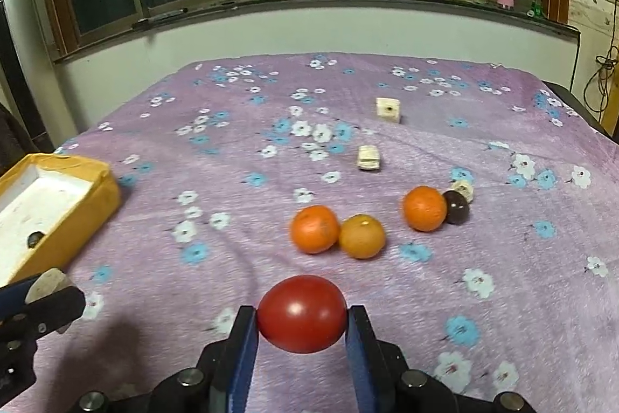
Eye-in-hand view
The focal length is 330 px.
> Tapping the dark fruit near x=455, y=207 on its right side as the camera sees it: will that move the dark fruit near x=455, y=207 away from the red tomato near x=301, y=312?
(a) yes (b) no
b
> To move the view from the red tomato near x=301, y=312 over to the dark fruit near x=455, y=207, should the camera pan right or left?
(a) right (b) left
a
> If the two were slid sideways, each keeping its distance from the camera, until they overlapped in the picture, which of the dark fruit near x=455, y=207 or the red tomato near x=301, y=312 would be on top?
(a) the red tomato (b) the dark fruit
a
